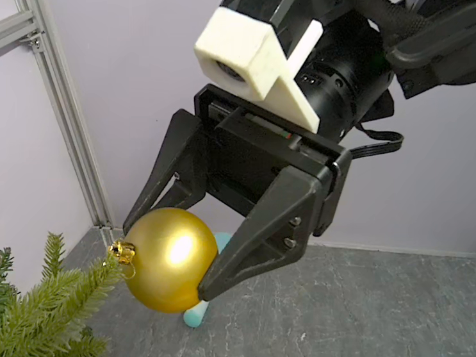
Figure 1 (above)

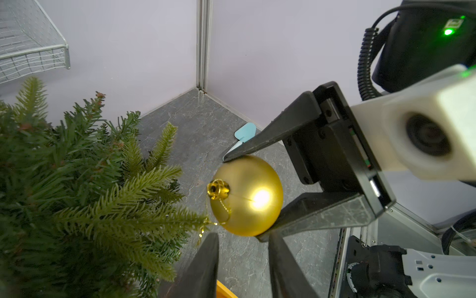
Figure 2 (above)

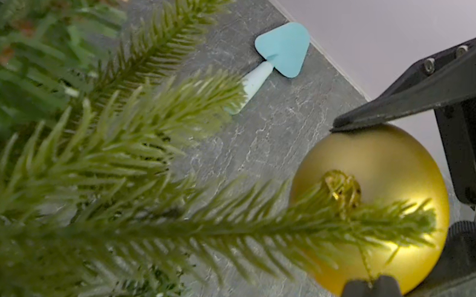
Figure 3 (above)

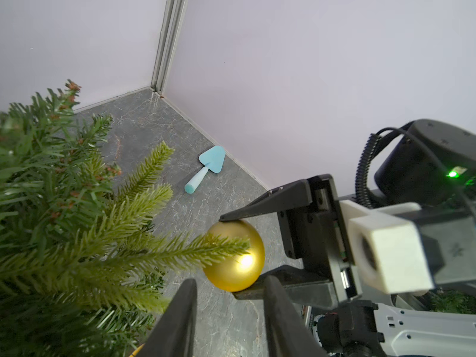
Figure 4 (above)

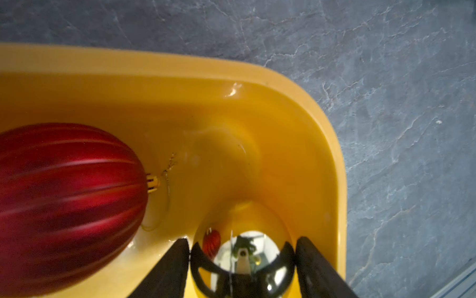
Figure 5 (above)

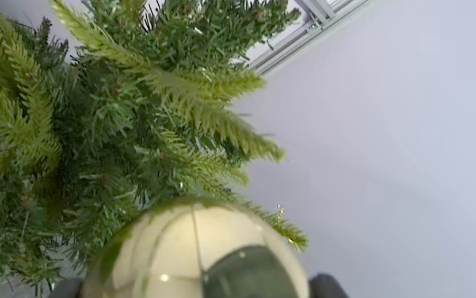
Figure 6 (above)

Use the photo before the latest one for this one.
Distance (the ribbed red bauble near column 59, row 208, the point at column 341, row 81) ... 19 cm
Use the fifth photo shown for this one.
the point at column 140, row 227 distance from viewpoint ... 11 cm
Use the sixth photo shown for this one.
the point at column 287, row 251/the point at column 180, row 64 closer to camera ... the point at column 287, row 251
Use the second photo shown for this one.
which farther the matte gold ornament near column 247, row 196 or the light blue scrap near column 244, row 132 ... the light blue scrap
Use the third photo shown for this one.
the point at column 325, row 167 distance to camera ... 12 cm
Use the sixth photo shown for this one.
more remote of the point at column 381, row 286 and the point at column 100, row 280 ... the point at column 381, row 286
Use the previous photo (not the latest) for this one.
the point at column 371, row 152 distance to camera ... 18 cm
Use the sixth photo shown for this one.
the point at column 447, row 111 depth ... 74 cm
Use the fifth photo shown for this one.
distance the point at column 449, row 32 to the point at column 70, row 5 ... 36 cm
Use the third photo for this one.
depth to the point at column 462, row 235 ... 14 cm
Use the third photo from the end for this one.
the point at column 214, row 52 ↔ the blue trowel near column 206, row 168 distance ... 31 cm
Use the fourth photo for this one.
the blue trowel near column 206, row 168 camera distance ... 56 cm
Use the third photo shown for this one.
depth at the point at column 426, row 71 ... 14 cm
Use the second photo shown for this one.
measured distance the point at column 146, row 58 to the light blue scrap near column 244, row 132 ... 38 cm
